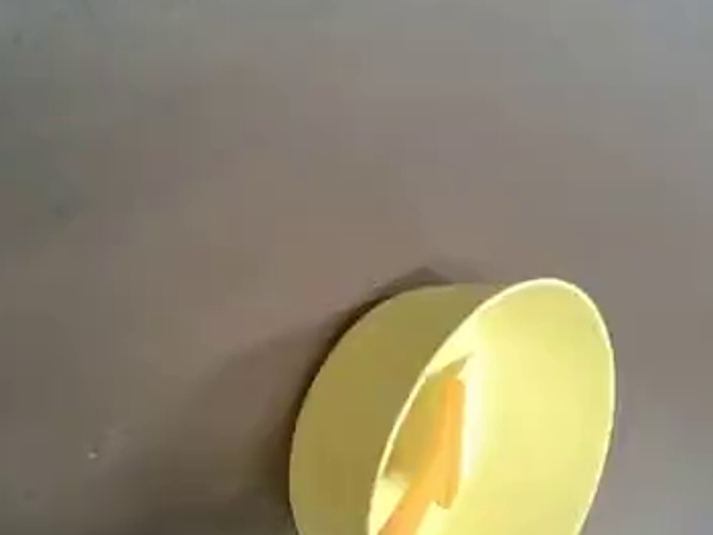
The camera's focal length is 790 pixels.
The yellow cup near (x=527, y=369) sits 26.5 cm from the camera.
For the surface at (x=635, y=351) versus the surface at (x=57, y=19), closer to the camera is the surface at (x=57, y=19).
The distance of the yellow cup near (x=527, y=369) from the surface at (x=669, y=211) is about 14.6 cm.
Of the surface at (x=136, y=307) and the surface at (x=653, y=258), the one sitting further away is the surface at (x=653, y=258).
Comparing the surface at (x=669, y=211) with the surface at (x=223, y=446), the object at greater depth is the surface at (x=669, y=211).
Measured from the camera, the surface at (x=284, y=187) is 20.6 cm away.
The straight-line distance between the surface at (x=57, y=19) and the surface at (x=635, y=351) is 29.8 cm.
